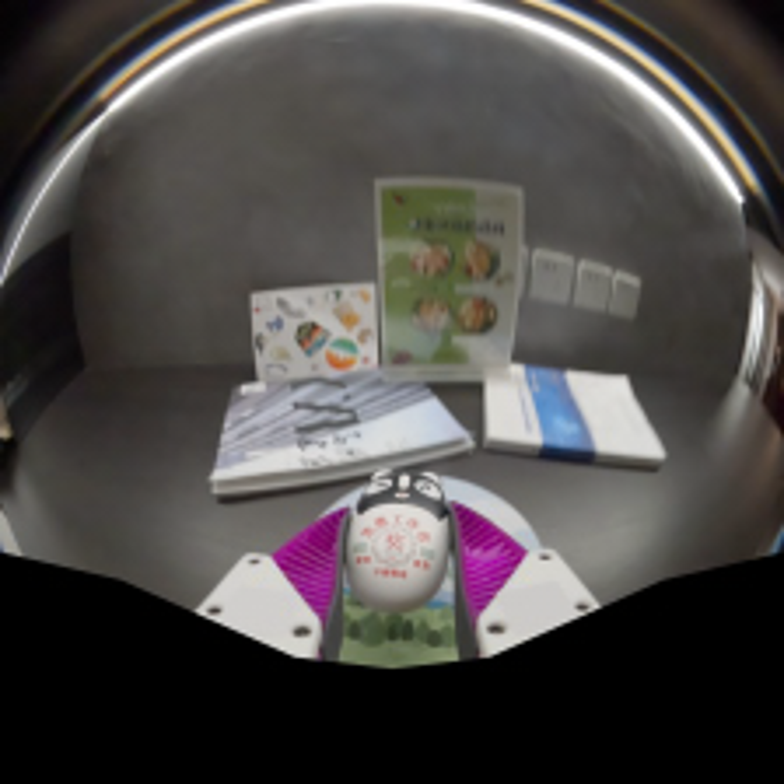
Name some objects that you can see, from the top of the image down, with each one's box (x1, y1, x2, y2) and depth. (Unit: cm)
white wall socket: [528, 248, 574, 304]; 48.1 cm
white wall socket: [574, 259, 612, 312]; 48.3 cm
white wall socket: [609, 270, 640, 318]; 47.5 cm
white illustrated card: [252, 284, 378, 382]; 48.9 cm
white paperback book: [483, 364, 665, 466]; 41.5 cm
white paperback book: [210, 371, 472, 497]; 36.1 cm

